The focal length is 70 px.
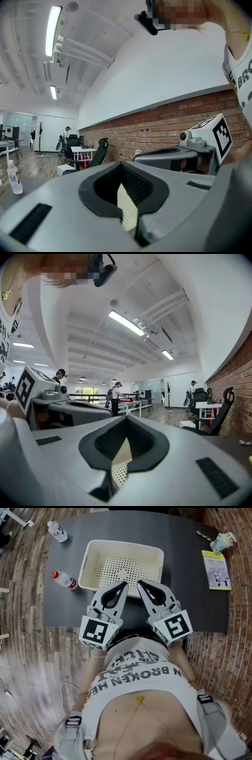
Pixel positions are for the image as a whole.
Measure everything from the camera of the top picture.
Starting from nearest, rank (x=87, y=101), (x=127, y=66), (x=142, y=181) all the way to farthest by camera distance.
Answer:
(x=142, y=181) → (x=127, y=66) → (x=87, y=101)

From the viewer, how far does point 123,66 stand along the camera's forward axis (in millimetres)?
1091

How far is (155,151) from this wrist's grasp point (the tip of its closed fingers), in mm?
74

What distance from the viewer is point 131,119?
104.7cm

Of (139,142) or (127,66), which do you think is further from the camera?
(127,66)

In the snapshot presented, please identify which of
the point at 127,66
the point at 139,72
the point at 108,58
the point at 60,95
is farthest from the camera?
the point at 60,95

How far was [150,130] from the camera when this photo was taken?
2.693 ft

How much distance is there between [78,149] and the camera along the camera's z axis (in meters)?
1.705

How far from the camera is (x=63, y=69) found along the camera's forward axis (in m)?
1.273

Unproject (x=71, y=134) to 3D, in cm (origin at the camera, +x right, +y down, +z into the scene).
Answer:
(-225.8, 37.0, 263.3)

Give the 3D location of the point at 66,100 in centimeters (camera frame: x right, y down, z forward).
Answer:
(-359.4, -155.1, 356.1)

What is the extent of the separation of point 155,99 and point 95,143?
183.3cm

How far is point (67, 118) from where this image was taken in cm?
373.9

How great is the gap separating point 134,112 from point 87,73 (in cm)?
237.5

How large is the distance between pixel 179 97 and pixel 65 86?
389.3cm

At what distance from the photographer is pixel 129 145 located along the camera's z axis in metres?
1.028

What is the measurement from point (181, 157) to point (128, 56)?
1.568 m

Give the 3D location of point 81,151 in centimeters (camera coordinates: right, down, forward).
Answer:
(-106.2, 62.0, 155.9)

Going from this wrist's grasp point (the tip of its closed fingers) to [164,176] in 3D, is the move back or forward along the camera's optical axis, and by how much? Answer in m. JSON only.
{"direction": "back", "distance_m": 0.051}

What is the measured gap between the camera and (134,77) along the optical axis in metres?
0.887

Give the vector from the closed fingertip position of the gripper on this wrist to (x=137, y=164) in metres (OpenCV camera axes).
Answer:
(0.019, 0.002, -0.012)

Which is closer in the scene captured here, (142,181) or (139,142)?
(142,181)

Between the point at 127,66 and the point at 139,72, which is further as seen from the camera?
the point at 127,66

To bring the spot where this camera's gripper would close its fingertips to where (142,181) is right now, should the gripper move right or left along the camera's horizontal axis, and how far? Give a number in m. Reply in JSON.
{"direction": "right", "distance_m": 0.020}

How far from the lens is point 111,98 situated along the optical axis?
1.247 meters

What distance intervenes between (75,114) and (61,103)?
3.792ft

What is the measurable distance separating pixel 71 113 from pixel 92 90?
9.395 ft
